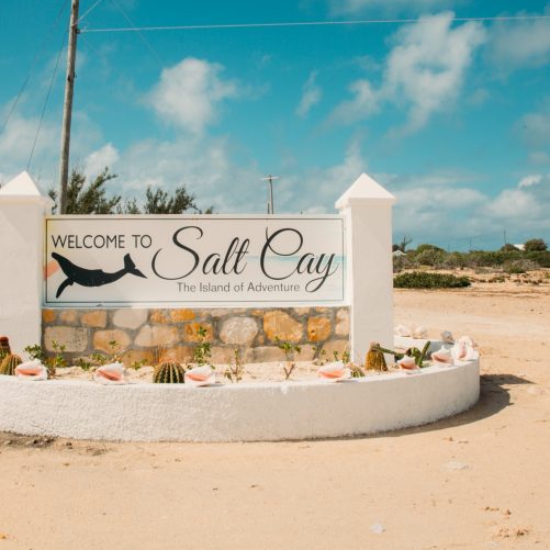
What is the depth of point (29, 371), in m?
6.94
